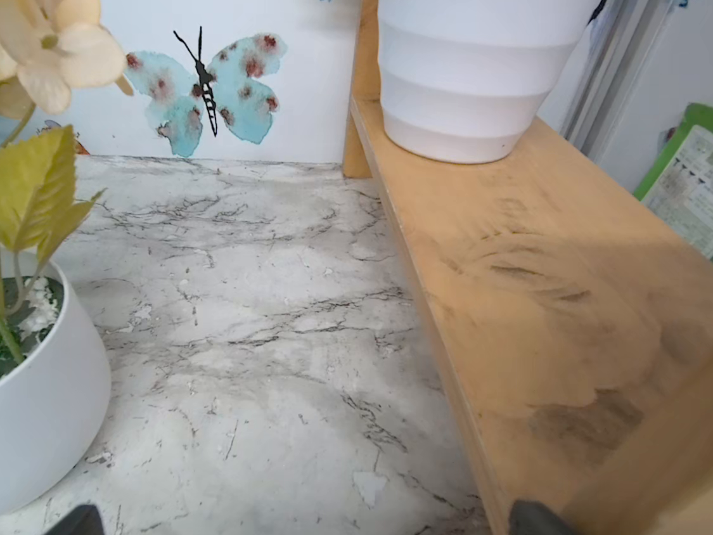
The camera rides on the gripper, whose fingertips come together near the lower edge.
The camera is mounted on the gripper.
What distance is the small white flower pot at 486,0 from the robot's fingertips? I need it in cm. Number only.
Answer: 24.1
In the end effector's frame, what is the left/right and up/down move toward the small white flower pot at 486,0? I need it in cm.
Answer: 9.3 to the right and 11.4 up
